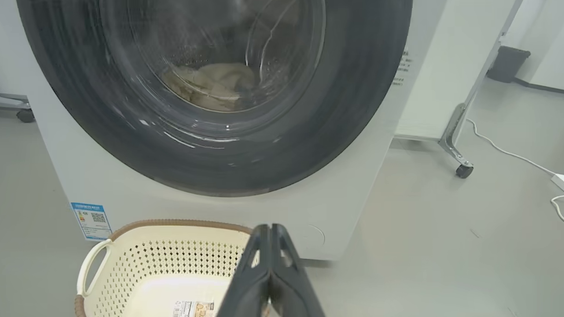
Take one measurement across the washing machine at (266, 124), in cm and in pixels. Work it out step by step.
Actual span ≈ 58.6 cm
Edges: (38, 124), (396, 124)
Apparent span = 396 − 38 = 358 px
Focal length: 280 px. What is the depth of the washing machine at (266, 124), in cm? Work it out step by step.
Distance from the camera = focal length × actual span ÷ apparent span = 280 × 58.6 ÷ 358 = 45.8 cm
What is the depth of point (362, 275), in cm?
67.6
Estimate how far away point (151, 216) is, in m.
0.58
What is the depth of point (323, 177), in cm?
51.5
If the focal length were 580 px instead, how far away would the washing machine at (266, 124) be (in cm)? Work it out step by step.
Distance from the camera = focal length × actual span ÷ apparent span = 580 × 58.6 ÷ 358 = 94.9 cm
